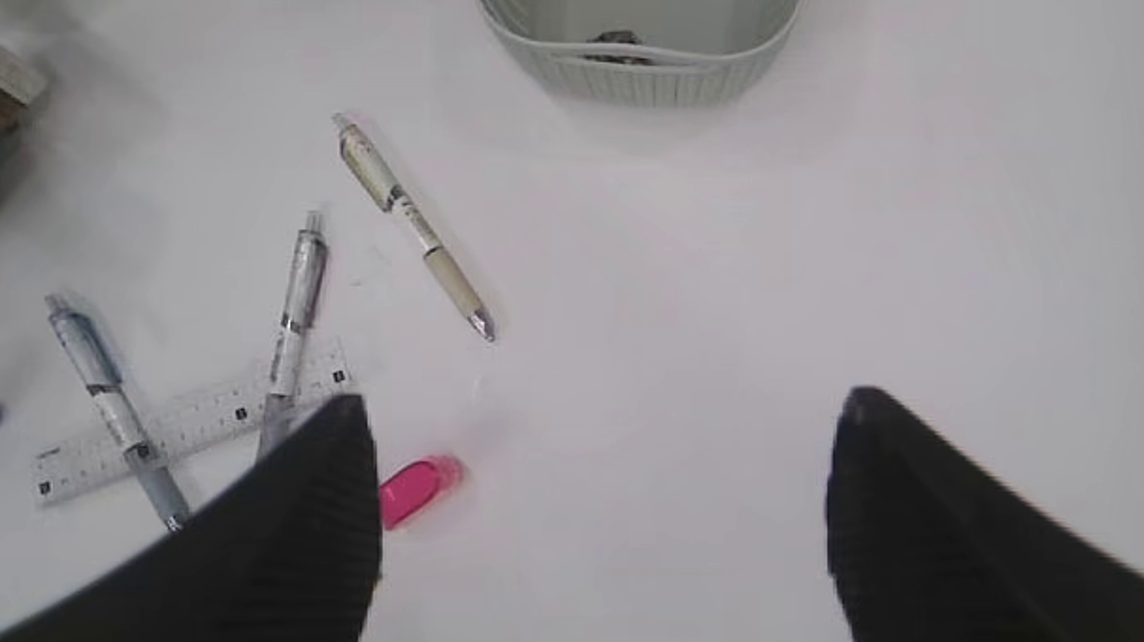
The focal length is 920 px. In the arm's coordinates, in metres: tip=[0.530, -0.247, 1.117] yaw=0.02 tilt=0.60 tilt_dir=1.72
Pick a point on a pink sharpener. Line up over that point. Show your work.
Pink sharpener: at (428, 477)
Where the gripper would land: (643, 388)
Offset right in the picture ≈ -0.096 m
Offset up in the picture ≈ -0.038 m
Picture right, in the arm's axes = (cos(yaw), sin(yaw)) = (cos(0.02), sin(0.02)) = (1.000, 0.020)
Picture up, in the arm's axes = (-sin(yaw), cos(yaw)) = (-0.020, 1.000)
Move = offset right × picture right + offset up × picture up = -0.096 × (1.000, 0.020) + (-0.038) × (-0.020, 1.000) = (-0.095, -0.040) m
New position = tip + move = (0.530, -0.247) + (-0.095, -0.040) = (0.435, -0.287) m
Distance to move = √((-0.095)² + (-0.040)²) = 0.103 m
Lined up before the move (within 0.02 m)? 0.103 ≥ 0.02, so no
